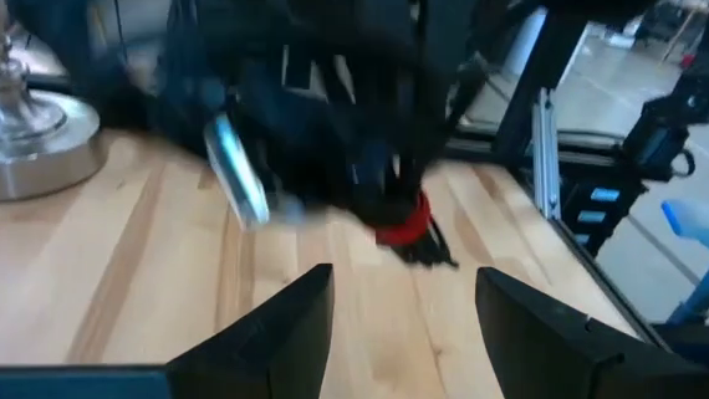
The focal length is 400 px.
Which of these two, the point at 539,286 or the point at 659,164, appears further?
the point at 659,164

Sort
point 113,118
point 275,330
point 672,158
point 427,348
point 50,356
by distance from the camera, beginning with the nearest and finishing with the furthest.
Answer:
point 275,330, point 50,356, point 427,348, point 113,118, point 672,158

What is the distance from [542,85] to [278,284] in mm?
375

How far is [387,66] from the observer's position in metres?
0.097

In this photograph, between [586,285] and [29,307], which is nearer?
[29,307]

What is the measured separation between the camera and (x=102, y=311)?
252mm

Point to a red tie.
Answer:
(402,221)

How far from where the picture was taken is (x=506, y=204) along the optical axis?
0.452 m

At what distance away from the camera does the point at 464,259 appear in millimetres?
359

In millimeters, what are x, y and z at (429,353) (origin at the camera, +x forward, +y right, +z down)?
(271, 52, 106)

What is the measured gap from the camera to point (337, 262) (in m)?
0.325

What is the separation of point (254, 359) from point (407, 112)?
0.066 metres

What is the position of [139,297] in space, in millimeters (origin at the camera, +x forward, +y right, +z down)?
(266, -140, 65)

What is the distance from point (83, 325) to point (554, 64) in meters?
0.492

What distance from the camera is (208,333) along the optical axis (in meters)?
0.253

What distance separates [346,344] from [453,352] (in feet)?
0.249

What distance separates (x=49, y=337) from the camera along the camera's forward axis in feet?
0.766

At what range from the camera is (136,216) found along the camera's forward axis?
32.4cm
